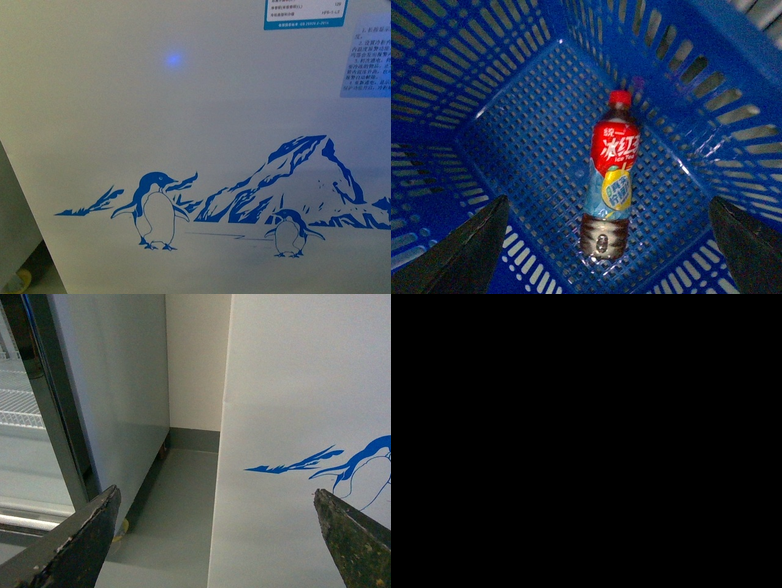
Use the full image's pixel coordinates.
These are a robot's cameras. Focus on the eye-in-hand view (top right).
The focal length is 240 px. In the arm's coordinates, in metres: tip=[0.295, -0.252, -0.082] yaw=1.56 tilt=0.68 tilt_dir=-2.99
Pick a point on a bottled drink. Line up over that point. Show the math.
Bottled drink: at (612, 167)
Where the gripper would land: (612, 192)
Error right in the picture ≈ -0.001 m
Error up in the picture ≈ 0.030 m
Picture right, in the arm's axes = (cos(yaw), sin(yaw)) = (cos(1.56), sin(1.56)) = (0.011, 1.000)
Picture up, in the arm's axes = (-sin(yaw), cos(yaw)) = (-1.000, 0.011)
Move = error right × picture right + error up × picture up = -0.001 × (0.011, 1.000) + 0.030 × (-1.000, 0.011) = (-0.030, -0.001) m
New position = tip + move = (0.295, -0.252) + (-0.030, -0.001) = (0.265, -0.253) m
Length of the move = √((-0.030)² + (-0.001)²) = 0.030 m
Lined up before moving (within 0.02 m)? 0.030 ≥ 0.02, so no
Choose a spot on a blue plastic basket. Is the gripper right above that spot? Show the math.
Blue plastic basket: at (514, 141)
Where the gripper would land: (612, 192)
Error right in the picture ≈ -0.156 m
Error up in the picture ≈ 0.075 m
Picture right, in the arm's axes = (cos(yaw), sin(yaw)) = (cos(1.56), sin(1.56)) = (0.011, 1.000)
Picture up, in the arm's axes = (-sin(yaw), cos(yaw)) = (-1.000, 0.011)
Move = error right × picture right + error up × picture up = -0.156 × (0.011, 1.000) + 0.075 × (-1.000, 0.011) = (-0.077, -0.155) m
New position = tip + move = (0.295, -0.252) + (-0.077, -0.155) = (0.218, -0.407) m
Length of the move = √((-0.077)² + (-0.155)²) = 0.173 m
Lined up (within 0.02 m)? 0.173 ≥ 0.02, so no
